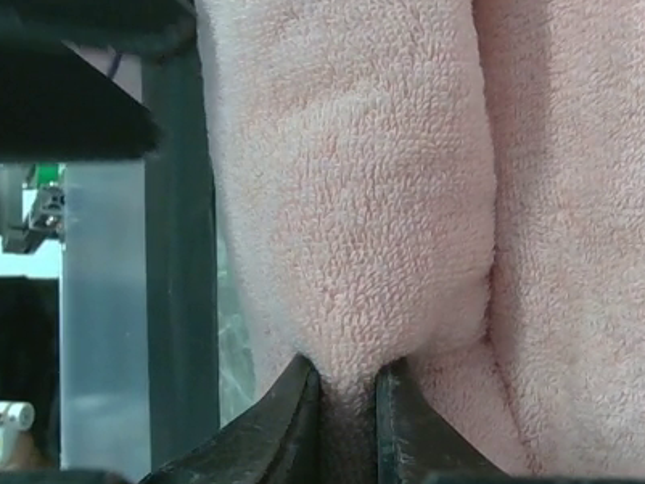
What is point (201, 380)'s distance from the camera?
348 mm

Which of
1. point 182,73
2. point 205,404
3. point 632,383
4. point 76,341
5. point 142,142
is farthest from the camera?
point 76,341

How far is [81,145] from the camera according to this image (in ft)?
0.61

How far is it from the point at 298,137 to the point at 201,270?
0.23 m

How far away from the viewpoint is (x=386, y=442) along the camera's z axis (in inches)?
3.50

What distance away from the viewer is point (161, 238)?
41.6 centimetres

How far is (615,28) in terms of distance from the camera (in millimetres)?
129

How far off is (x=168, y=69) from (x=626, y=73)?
34.0 centimetres

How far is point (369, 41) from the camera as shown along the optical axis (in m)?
0.13

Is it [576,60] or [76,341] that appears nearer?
[576,60]

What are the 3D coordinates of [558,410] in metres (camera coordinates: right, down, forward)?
(0.054, 0.038, 0.137)

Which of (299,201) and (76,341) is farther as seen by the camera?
(76,341)

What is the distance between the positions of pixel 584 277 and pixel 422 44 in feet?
0.20

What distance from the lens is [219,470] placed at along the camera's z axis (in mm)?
77

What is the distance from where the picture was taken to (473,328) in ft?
0.47

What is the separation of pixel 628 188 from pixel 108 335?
51.3 cm

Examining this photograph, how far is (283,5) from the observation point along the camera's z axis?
13.3cm

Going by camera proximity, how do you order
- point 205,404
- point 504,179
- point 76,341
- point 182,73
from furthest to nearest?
1. point 76,341
2. point 182,73
3. point 205,404
4. point 504,179

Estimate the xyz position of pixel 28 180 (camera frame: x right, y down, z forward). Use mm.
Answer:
(-438, -90, 989)

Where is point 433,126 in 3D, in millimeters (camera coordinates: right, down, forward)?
(22, -23, 125)

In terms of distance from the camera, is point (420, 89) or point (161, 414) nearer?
point (420, 89)

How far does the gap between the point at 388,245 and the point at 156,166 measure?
32.8 centimetres
